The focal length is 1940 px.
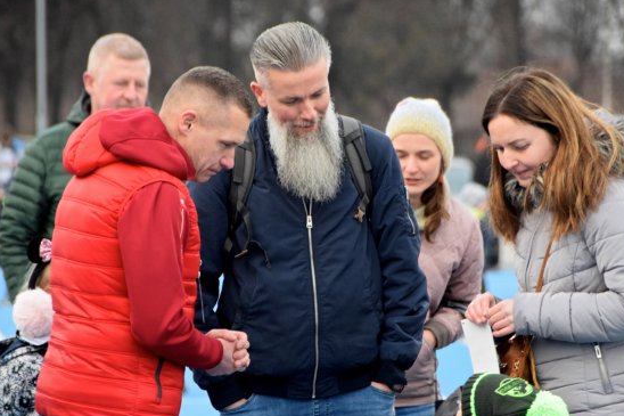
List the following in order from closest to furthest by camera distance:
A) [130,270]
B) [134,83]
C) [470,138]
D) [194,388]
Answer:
[130,270] → [134,83] → [194,388] → [470,138]

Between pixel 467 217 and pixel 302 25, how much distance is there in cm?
218

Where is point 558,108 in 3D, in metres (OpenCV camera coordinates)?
(0.85, -0.34, 6.64)

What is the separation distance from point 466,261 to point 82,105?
2891 mm

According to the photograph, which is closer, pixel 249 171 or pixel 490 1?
pixel 249 171

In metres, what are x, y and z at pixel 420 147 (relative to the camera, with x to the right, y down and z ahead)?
(0.48, -0.27, 8.51)

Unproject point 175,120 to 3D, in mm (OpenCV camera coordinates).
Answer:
(-454, -292, 6461)

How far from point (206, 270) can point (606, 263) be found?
54.6 inches

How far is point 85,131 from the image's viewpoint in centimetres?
642

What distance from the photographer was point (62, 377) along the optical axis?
6.17 metres

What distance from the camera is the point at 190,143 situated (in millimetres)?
6436

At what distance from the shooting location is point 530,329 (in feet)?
21.7

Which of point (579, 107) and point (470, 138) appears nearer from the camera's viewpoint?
point (579, 107)

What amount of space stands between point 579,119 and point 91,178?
1.68 m

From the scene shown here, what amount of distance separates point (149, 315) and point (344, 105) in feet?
226

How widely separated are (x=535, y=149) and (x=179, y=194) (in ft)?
4.37

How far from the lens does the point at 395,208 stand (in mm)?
6894

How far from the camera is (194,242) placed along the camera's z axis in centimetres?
630

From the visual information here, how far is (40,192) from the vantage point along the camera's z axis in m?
9.83

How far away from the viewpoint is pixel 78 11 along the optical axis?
2981 inches

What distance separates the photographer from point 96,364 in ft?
19.9

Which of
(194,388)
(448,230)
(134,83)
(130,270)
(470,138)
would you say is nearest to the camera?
(130,270)

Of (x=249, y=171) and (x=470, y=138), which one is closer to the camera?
(x=249, y=171)
